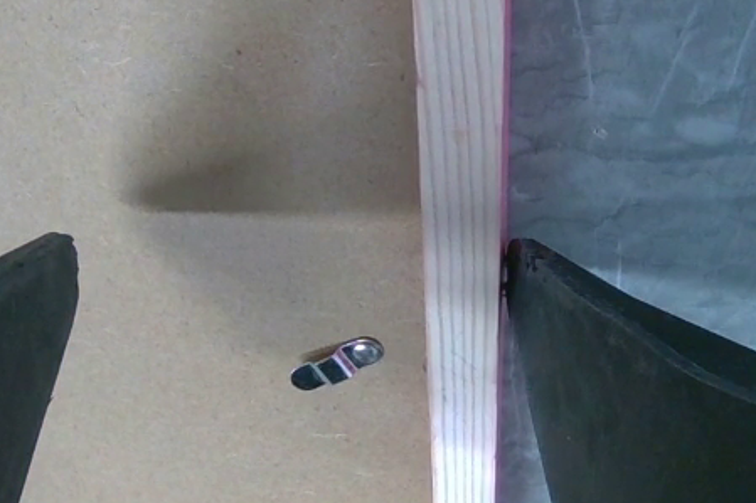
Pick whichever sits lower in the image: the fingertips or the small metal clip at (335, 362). the small metal clip at (335, 362)
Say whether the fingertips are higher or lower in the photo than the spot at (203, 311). higher
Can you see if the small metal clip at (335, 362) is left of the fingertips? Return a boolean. false
